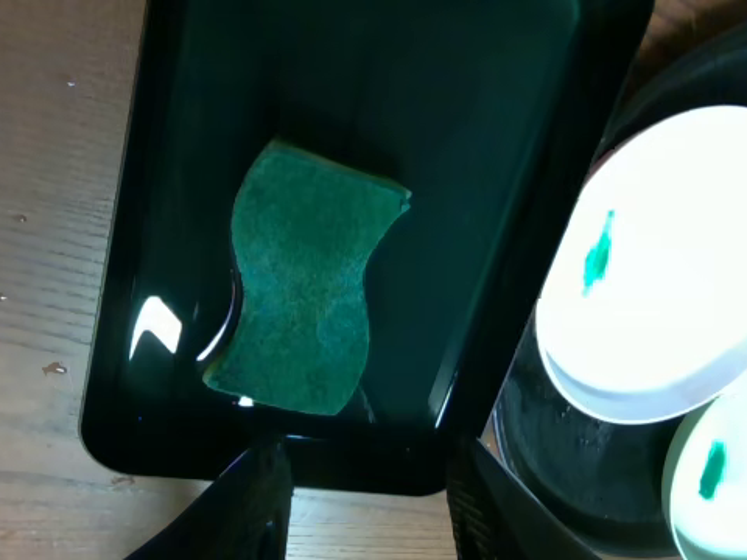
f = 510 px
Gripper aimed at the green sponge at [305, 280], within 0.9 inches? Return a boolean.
false
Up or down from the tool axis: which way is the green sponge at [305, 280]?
down
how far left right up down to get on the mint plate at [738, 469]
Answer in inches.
right 10.4 inches, down 8.2 inches
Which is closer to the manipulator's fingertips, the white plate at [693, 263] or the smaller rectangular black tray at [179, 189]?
the smaller rectangular black tray
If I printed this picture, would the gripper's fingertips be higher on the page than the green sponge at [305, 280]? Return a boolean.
false
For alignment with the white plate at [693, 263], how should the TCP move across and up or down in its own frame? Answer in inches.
right 7.6 inches, down 1.9 inches
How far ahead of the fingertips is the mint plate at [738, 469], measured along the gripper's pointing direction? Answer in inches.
approx. 7.6 inches
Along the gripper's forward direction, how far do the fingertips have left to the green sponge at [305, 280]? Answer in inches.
approx. 5.1 inches
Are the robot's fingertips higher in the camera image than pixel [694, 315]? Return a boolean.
false
